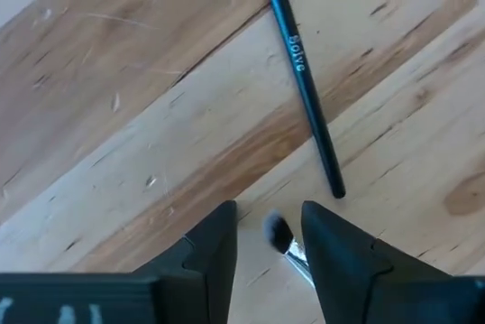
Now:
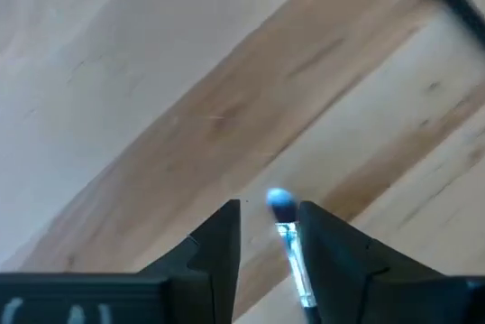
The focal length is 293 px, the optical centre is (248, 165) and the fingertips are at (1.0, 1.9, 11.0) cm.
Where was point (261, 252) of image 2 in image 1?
[164, 196]
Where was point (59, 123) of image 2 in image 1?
out of view
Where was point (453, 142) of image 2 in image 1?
[398, 78]
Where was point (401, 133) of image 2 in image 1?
[341, 60]
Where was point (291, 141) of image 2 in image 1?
[203, 56]
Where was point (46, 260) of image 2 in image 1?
out of view
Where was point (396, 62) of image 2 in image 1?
out of view
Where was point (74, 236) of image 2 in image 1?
out of view
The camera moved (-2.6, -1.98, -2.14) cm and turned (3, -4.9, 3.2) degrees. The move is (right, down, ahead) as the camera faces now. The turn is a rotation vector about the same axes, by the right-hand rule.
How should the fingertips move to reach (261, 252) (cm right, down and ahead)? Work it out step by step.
Same point in image 1: (164, 196)
Lens distortion: small
Without the rotation = (164, 196) rotated by (-3, 4.9, -3.2) degrees = (192, 215)
Parallax in x = 192 - 261 = -69 px
Pixels from centre = 192 - 248 = -56 px
Depth = (focal length · move right - pixels from centre · move ahead) / parallax = (293 · (-2.6) - (-56) · (-2.14)) / (-69) = (-761.8 - 119.84) / (-69) = -881.64 / (-69) = 12.8 cm
Right of the camera = (x - centre x) · depth / focal length = (261 - 248) · 12.8 / 293 = 0.6 cm
Down from the camera = (y - centre y) · depth / focal length = (252 - 165) · 12.8 / 293 = 3.8 cm
From the fingertips = (right, down, depth) - fingertips = (0.6, 3.8, 12.8) - (1.0, 1.9, 11.0) = (-0.4, 1.9, 1.8) cm
If I closed now, would that point be between the fingertips? no
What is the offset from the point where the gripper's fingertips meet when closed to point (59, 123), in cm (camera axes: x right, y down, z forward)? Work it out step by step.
Same point in image 1: out of view, so can't triangulate
Depth ≈ 11.2 cm
Right of the camera = (x - centre x) · depth / focal length = (59 - 248) · 11.2 / 293 = -7.2 cm
Down from the camera = (y - centre y) · depth / focal length = (123 - 165) · 11.2 / 293 = -1.6 cm
From the fingertips = (right, down, depth) - fingertips = (-7.2, -1.6, 11.2) - (1.0, 1.9, 11.0) = (-8.2, -3.5, 0.2) cm
If I closed now, would that point be between the fingertips? no
